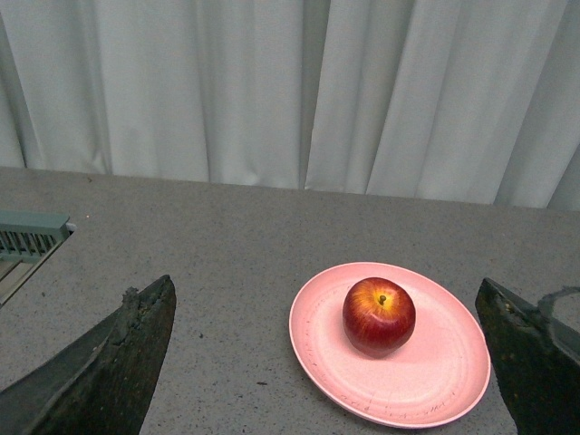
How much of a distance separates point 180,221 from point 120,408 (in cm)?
58.7

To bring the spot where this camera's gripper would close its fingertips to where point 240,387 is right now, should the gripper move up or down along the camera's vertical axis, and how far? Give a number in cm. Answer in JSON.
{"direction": "down", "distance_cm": 15.3}

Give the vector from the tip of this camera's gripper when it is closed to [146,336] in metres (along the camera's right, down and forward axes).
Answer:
(-0.043, 0.007, -0.020)

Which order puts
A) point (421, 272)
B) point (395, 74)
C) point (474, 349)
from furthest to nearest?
point (395, 74) → point (421, 272) → point (474, 349)

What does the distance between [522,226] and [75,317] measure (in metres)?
0.756

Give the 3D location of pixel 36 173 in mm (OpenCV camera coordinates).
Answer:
(-543, -106, 769)

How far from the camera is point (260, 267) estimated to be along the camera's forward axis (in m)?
0.543

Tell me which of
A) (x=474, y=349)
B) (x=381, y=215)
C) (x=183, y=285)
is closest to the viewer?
(x=474, y=349)

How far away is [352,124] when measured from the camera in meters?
0.679

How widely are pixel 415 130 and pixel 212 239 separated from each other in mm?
415

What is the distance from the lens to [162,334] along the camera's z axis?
0.090 m

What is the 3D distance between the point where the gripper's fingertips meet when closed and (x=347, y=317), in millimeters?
313

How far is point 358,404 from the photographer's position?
1.184ft

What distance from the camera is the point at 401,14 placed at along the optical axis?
0.579 meters

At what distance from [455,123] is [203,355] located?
58.3 cm

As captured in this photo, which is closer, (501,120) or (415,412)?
(415,412)

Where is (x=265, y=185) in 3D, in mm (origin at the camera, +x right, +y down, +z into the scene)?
(-50, -79, 769)

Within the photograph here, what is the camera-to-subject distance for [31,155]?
0.781 metres

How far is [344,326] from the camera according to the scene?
1.339 ft

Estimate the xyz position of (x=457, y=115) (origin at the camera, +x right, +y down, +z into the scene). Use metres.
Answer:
(0.306, -0.196, 0.656)

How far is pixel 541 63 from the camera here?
0.596m

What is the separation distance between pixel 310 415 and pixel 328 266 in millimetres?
235

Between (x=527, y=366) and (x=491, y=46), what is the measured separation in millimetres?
663

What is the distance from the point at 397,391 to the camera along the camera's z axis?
37.6 cm

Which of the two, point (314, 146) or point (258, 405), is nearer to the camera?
point (258, 405)

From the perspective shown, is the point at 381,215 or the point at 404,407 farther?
the point at 381,215

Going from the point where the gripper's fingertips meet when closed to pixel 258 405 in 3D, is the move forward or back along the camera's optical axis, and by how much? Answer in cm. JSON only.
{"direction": "forward", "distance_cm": 25.9}
